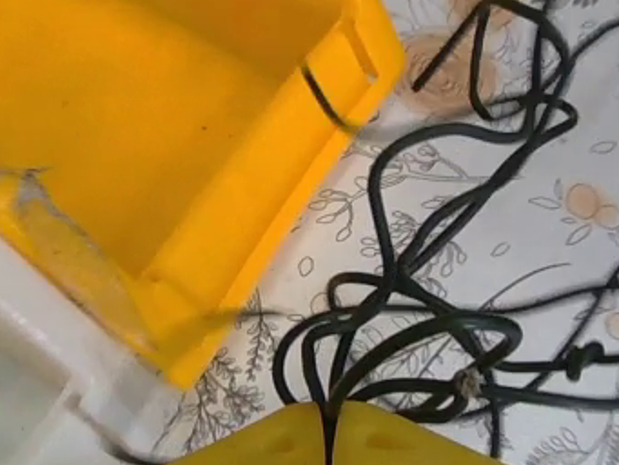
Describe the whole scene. A tangle of dark cable lies on a white surface printed with plants and orange flowers, with part of it between the yellow gripper fingers at the bottom. An open yellow-orange bin fills the upper left, and part of a white container shows at the lower left.
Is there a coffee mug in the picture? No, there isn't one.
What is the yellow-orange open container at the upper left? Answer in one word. Bin
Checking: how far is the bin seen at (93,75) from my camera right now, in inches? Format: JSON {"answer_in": 9.2}
